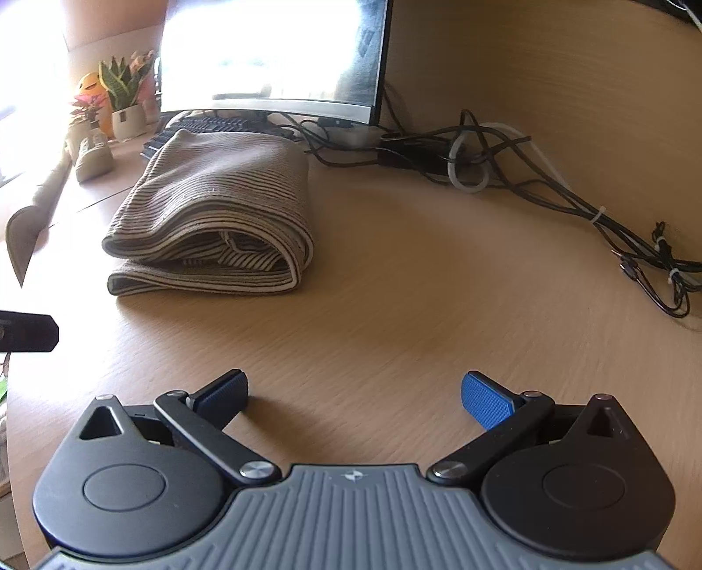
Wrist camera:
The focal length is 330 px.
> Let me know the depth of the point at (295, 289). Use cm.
Around 21.0 centimetres.
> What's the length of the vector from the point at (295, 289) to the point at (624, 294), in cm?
Just about 26.4 centimetres.
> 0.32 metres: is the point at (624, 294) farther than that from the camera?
no
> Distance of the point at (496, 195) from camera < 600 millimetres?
yes
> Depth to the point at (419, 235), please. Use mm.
266 millimetres, roughly.
